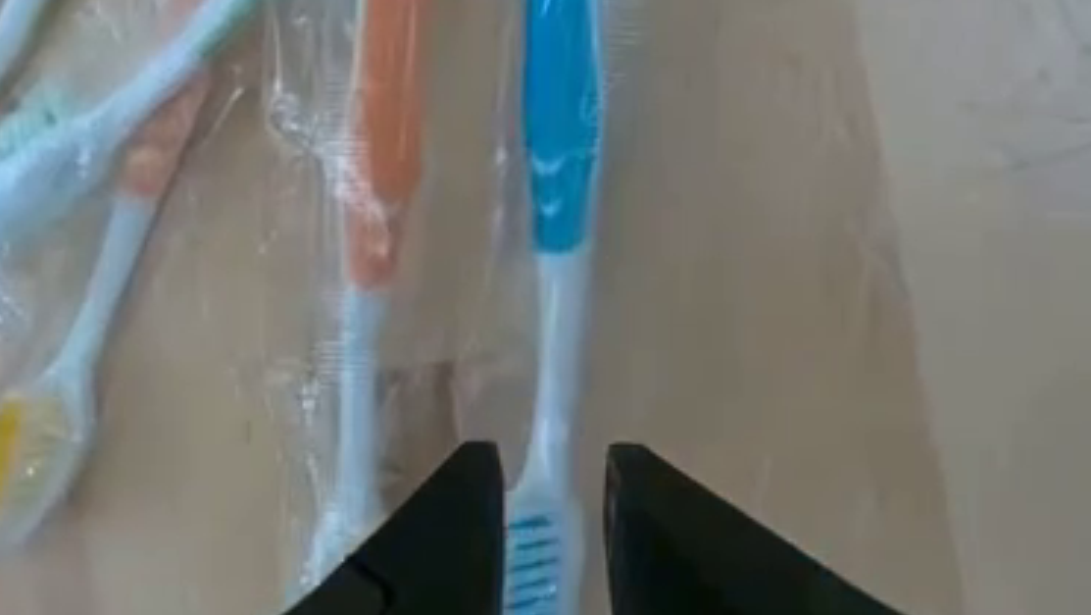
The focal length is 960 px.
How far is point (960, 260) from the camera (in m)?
0.12
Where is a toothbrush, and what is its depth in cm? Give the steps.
Position in the image: (392, 63)
Opposite edges: (337, 180), (417, 186)
Apparent size = sqrt((417 - 337)**2 + (186 - 180)**2) = 80 px
True size ~ 1.2 cm
Depth = focal length * true size / apparent size = 960 * 1.2 / 80 = 14.4 cm
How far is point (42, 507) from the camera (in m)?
0.17
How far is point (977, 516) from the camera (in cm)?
12.4
